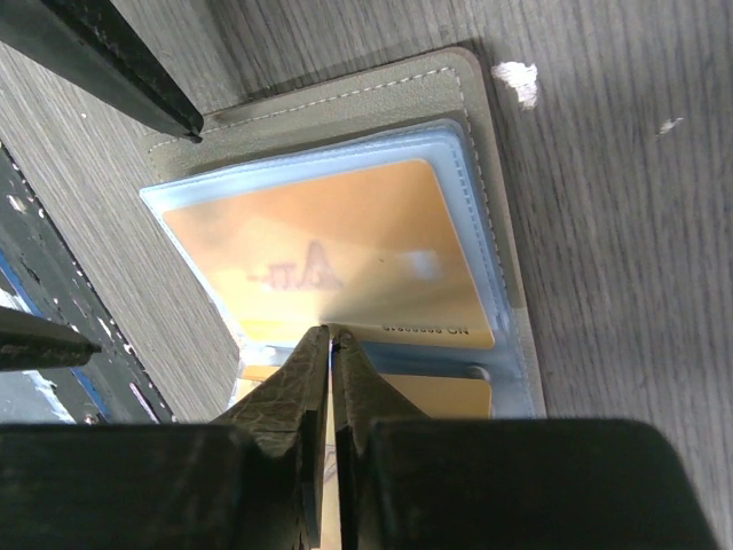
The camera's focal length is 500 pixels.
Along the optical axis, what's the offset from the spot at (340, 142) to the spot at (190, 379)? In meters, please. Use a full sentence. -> Relative to the spot at (340, 142), the spot at (190, 379) is further back by 0.098 m.
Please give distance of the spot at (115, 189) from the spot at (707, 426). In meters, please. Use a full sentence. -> The distance of the spot at (115, 189) from the spot at (707, 426) is about 0.187 m.
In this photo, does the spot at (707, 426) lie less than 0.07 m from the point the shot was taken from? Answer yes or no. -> No.
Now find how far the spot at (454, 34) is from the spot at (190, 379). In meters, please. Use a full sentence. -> The estimated distance from the spot at (454, 34) to the spot at (190, 379) is 0.177 m.
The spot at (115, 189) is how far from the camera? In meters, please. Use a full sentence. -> The camera's distance to the spot at (115, 189) comes out to 0.170 m.
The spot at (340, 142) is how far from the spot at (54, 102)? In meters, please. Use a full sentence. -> The segment joining the spot at (54, 102) and the spot at (340, 142) has a length of 0.112 m.
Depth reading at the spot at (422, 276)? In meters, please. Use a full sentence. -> The estimated depth of the spot at (422, 276) from the camera is 0.117 m.
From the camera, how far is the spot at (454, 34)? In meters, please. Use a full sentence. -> Looking through the camera, the spot at (454, 34) is about 0.097 m away.
